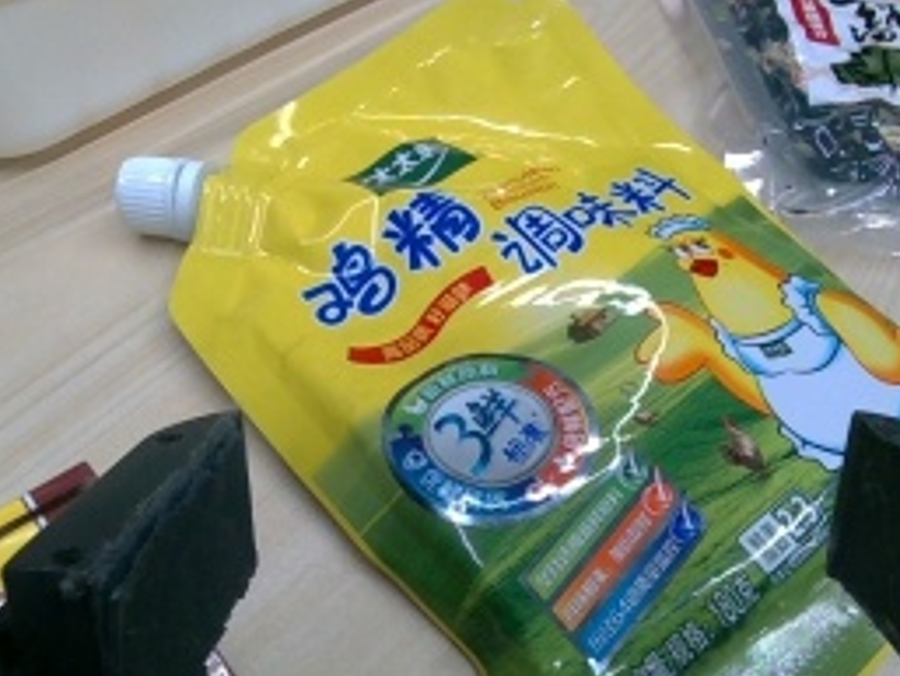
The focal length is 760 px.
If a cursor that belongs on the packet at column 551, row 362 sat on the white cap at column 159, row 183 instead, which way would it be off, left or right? left
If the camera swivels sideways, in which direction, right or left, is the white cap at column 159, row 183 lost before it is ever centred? right
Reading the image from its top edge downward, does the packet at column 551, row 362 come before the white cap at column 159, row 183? no
